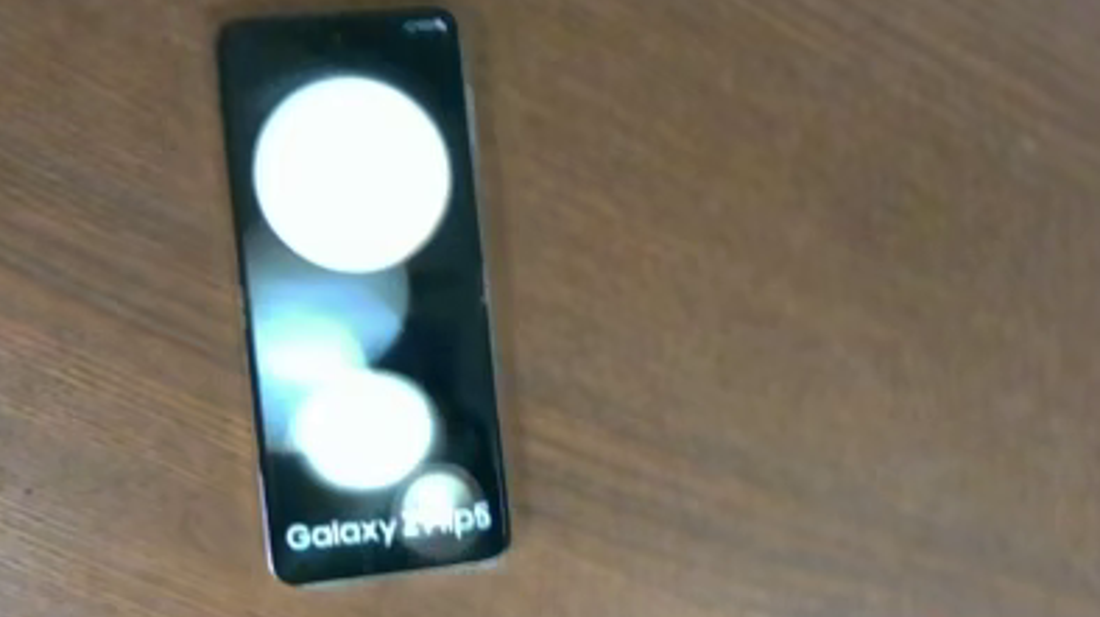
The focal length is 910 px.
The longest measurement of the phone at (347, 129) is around 16.6cm.
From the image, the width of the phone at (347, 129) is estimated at 7.1cm.
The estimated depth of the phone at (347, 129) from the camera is 26.7cm.
